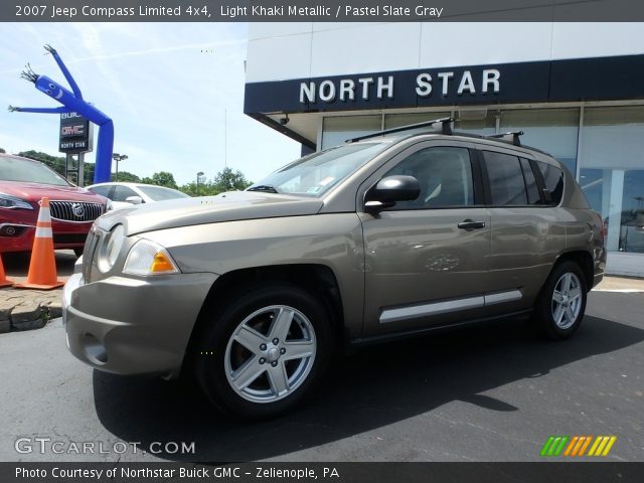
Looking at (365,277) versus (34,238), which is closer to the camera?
(365,277)

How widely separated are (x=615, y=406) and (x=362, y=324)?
5.46 feet

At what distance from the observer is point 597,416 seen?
8.67ft

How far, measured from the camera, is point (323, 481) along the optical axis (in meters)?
1.99

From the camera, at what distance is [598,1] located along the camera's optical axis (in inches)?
336

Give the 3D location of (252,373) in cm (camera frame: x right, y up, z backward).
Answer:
(-37, -71, -240)

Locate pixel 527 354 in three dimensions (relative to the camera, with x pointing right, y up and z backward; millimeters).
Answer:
(1690, -930, -3672)

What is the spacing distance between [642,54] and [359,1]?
579cm

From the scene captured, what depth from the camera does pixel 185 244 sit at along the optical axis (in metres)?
2.22

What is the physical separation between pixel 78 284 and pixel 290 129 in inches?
431

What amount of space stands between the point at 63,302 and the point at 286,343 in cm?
133

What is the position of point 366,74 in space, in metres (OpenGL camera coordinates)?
(0.99, 3.69, -9.92)

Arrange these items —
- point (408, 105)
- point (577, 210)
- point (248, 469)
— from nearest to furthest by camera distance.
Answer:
point (248, 469) → point (577, 210) → point (408, 105)

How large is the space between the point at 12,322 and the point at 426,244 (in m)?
3.66

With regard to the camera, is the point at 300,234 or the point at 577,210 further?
the point at 577,210

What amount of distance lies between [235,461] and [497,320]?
232cm

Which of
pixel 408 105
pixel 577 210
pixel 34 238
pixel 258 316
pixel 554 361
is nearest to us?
pixel 258 316

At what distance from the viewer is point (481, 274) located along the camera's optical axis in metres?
3.27

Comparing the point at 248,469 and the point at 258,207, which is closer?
the point at 248,469

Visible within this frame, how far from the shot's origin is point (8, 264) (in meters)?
6.41

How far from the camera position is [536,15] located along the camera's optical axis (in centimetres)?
887

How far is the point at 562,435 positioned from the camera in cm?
241

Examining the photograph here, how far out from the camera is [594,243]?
4.30 metres
